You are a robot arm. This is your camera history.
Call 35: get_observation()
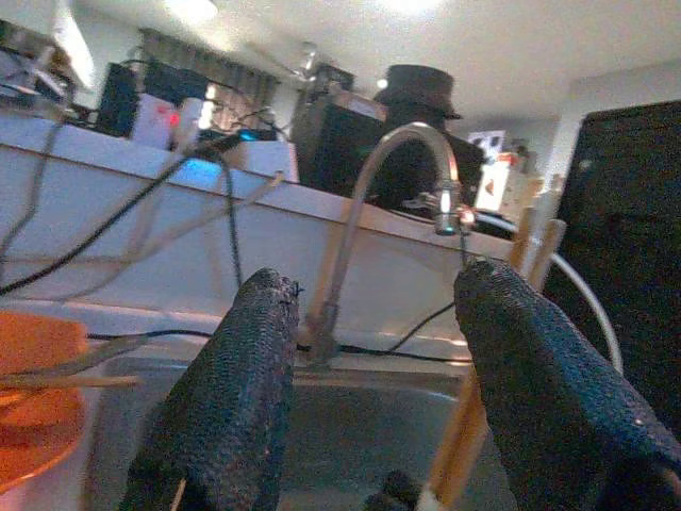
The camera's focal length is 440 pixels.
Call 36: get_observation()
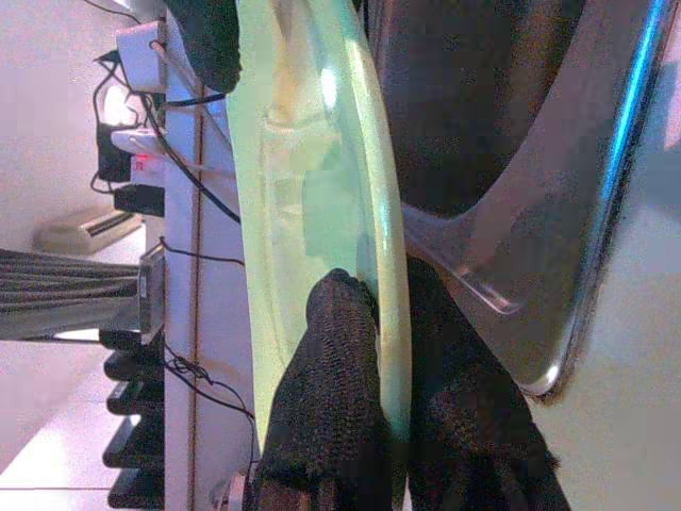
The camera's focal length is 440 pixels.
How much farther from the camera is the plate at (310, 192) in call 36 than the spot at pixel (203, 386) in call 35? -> 10.1 centimeters
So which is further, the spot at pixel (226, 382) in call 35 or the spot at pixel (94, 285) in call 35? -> the spot at pixel (94, 285) in call 35
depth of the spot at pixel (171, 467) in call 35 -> around 5.5 centimeters
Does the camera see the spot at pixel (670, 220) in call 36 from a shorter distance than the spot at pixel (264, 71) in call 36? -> yes
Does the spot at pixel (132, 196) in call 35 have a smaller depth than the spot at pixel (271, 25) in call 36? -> no
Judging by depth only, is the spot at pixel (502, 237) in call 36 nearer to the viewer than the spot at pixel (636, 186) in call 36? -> no
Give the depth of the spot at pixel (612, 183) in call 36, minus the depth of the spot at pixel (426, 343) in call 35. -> -62.9 centimeters
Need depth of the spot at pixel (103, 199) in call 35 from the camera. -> around 47.9 centimeters
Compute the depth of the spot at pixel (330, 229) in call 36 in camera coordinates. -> around 15.5 centimeters
